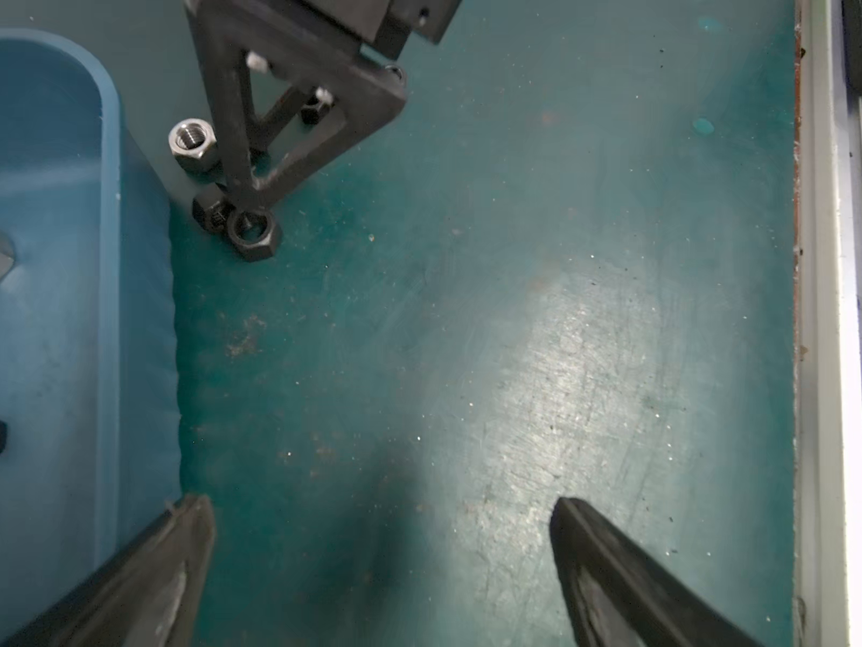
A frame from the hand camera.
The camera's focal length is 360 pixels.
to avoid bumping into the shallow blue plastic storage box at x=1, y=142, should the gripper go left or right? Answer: right
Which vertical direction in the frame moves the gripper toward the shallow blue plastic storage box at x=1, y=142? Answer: up
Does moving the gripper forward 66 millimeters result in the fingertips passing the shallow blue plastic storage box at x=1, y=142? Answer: nope
